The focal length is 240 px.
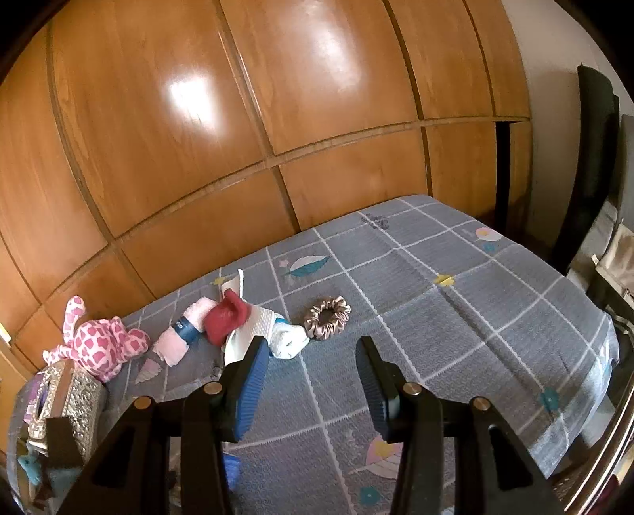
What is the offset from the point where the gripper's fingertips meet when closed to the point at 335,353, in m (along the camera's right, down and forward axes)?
(0.025, 0.050, 0.136)

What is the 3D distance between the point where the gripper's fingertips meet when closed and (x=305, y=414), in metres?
0.13

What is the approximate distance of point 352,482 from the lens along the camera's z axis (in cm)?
14.7

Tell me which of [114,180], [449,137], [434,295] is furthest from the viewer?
[449,137]

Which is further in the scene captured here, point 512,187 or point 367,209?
point 512,187

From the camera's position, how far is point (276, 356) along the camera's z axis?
24.9 centimetres

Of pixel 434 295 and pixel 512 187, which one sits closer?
pixel 434 295

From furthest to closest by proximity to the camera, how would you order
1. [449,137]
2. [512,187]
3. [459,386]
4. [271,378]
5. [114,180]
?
[512,187], [449,137], [114,180], [271,378], [459,386]

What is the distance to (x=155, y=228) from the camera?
1.392ft

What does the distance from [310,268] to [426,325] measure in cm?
21.2

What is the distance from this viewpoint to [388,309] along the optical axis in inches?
11.46

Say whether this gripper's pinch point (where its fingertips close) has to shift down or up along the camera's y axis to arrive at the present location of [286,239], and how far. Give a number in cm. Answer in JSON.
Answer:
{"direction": "up", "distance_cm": 11.1}

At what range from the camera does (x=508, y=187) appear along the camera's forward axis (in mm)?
630

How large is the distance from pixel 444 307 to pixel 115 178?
0.60m

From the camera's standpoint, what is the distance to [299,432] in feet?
0.65

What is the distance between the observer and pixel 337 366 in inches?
9.86

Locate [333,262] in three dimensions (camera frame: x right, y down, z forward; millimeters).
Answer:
(35, -22, 398)

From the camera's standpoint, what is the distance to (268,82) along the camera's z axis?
350mm

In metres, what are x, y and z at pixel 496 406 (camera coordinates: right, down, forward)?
(0.171, 0.121, 0.153)

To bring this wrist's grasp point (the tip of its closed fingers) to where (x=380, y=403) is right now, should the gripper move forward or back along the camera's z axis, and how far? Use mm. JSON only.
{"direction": "back", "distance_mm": 59}

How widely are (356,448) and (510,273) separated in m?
0.31

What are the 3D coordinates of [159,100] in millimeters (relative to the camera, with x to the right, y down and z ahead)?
(-283, -328, 296)

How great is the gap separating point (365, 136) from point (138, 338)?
0.60 metres

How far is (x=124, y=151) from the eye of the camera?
319 millimetres

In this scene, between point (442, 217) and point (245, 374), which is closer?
point (245, 374)

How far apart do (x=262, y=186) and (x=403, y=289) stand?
335 mm

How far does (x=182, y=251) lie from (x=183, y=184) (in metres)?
0.14
